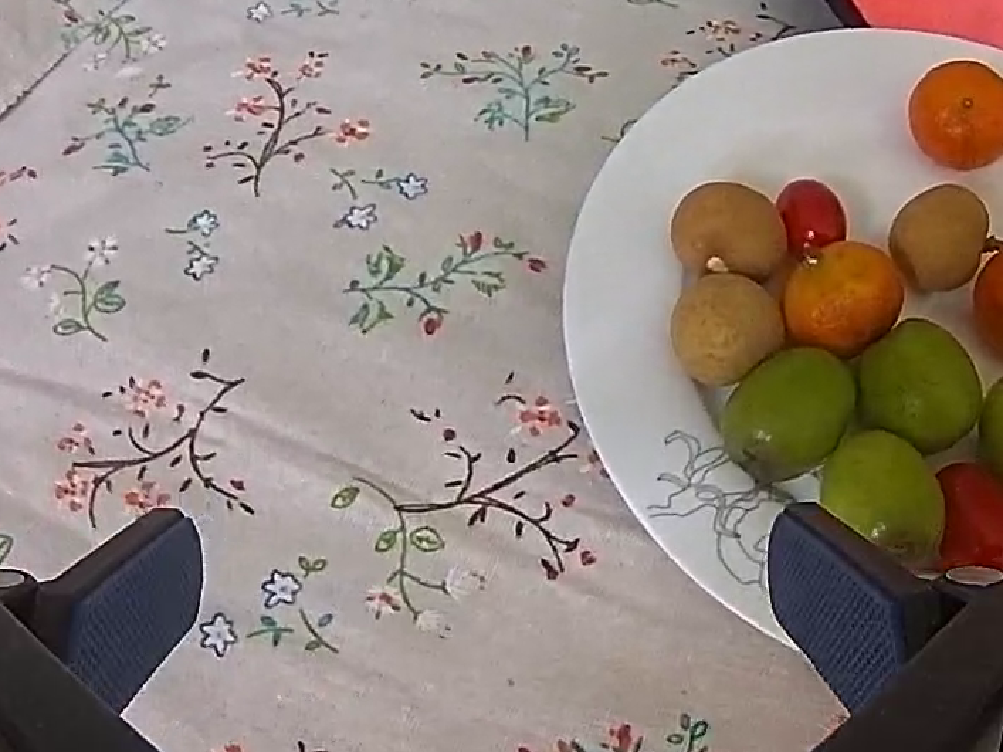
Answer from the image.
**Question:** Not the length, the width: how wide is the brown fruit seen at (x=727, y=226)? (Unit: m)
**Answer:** 0.029

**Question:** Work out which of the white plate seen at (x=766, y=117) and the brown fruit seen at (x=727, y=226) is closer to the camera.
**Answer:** brown fruit

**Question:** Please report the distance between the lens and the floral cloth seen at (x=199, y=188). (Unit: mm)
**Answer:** 311

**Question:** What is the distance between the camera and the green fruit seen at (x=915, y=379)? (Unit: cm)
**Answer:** 23.2

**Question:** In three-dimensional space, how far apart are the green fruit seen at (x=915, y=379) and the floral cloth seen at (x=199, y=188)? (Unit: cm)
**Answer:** 20.9

